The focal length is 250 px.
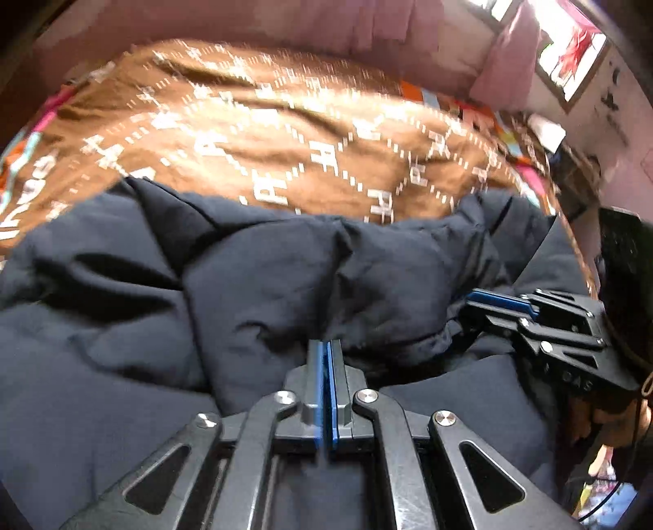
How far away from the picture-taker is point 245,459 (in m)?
0.049

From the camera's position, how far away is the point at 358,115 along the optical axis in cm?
24.6

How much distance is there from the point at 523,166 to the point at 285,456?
1095 millimetres

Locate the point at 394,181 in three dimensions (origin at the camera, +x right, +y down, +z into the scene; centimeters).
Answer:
(7.2, -10.2, 23.1)

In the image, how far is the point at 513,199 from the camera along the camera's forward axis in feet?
0.667

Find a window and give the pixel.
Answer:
[571,53]

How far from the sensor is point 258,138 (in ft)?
0.648

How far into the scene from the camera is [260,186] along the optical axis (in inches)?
7.05

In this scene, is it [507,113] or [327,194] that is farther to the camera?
[507,113]

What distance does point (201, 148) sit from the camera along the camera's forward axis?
17.2 cm

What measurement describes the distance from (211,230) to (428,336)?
0.407 feet

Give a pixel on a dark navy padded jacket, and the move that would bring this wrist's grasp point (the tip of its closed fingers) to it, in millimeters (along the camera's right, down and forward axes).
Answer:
[261, 277], offset (-25, -37, -28)

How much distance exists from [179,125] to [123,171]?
2.87 inches

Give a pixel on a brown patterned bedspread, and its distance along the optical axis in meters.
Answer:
[265, 135], 0.202 meters

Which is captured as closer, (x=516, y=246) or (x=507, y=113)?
(x=516, y=246)

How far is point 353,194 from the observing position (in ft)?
0.692

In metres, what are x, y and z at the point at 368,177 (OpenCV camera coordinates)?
(0.044, -0.101, 0.222)

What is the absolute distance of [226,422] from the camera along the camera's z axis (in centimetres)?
6.6

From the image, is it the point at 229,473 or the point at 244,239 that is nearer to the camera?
the point at 229,473

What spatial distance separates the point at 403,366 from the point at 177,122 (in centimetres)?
28.2
